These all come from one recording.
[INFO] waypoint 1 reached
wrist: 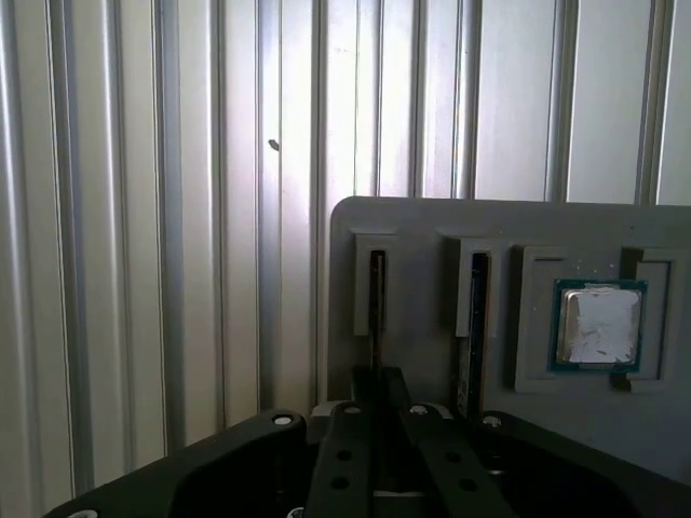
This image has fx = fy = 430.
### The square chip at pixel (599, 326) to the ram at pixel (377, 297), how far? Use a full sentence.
Measured in 3D, the distance from the square chip at pixel (599, 326) to the ram at pixel (377, 297) is 8.6 centimetres.

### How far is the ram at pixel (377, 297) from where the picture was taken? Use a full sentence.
The ram at pixel (377, 297) lies at roughly 16.6 centimetres from the camera.

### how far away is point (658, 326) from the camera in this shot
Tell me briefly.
Point (658, 326) has a depth from the camera of 16.7 centimetres.

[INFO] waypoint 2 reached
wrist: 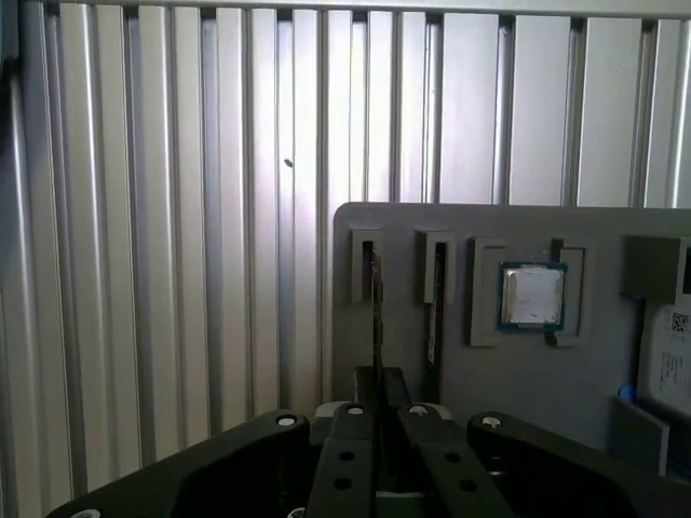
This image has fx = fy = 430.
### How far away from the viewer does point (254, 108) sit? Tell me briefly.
The z-distance from the camera to point (254, 108) is 22.6 centimetres.

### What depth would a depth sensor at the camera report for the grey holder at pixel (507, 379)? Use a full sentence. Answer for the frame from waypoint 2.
The grey holder at pixel (507, 379) has a depth from the camera of 23.8 centimetres.

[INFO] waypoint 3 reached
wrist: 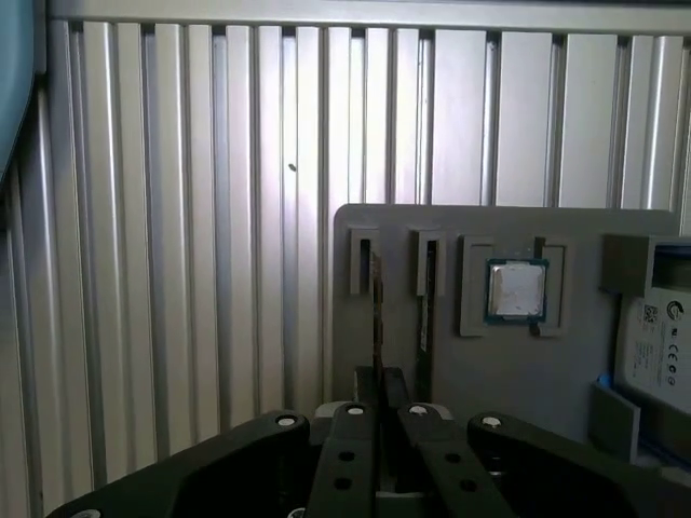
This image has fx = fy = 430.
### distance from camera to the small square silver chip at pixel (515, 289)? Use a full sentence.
In camera coordinates, the small square silver chip at pixel (515, 289) has a depth of 24.1 centimetres.

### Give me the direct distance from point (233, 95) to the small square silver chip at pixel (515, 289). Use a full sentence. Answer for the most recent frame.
The distance separating point (233, 95) and the small square silver chip at pixel (515, 289) is roughly 19.6 centimetres.

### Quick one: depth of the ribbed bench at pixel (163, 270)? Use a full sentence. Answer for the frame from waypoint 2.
The camera is separated from the ribbed bench at pixel (163, 270) by 23.3 centimetres.

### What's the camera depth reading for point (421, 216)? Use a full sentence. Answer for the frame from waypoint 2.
Seen from the camera, point (421, 216) lies at a depth of 22.7 centimetres.

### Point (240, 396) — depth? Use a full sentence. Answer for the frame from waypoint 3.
By my estimate, point (240, 396) is 26.2 centimetres from the camera.

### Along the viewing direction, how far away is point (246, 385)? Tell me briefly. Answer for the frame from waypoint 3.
The camera sees point (246, 385) at a depth of 26.2 centimetres.

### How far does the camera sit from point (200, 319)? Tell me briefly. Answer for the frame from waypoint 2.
The depth of point (200, 319) is 23.6 centimetres.

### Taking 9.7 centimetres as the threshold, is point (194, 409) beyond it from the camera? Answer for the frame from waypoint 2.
yes

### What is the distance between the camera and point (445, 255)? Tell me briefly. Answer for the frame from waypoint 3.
The camera depth at point (445, 255) is 22.6 centimetres.

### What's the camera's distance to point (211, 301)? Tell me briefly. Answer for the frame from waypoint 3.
Looking through the camera, point (211, 301) is about 25.6 centimetres away.

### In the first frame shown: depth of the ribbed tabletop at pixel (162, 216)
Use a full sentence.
From where the picture was taken, the ribbed tabletop at pixel (162, 216) is about 17.2 centimetres away.

